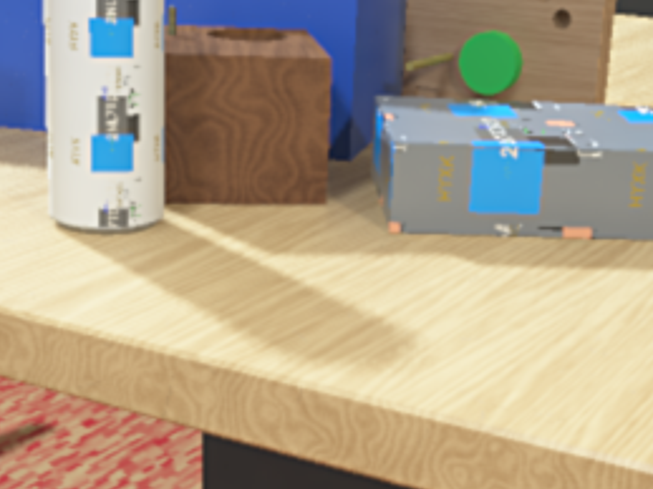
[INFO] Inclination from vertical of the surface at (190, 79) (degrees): 0°
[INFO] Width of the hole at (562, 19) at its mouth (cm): 1.2 cm
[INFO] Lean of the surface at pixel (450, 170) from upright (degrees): 0°
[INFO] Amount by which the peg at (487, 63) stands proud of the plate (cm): 1.1 cm
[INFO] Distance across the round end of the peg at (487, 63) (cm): 3.8 cm
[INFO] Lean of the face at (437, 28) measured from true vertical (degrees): 0°
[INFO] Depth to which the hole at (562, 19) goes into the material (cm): 1.3 cm
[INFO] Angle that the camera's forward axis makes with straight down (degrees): 74°
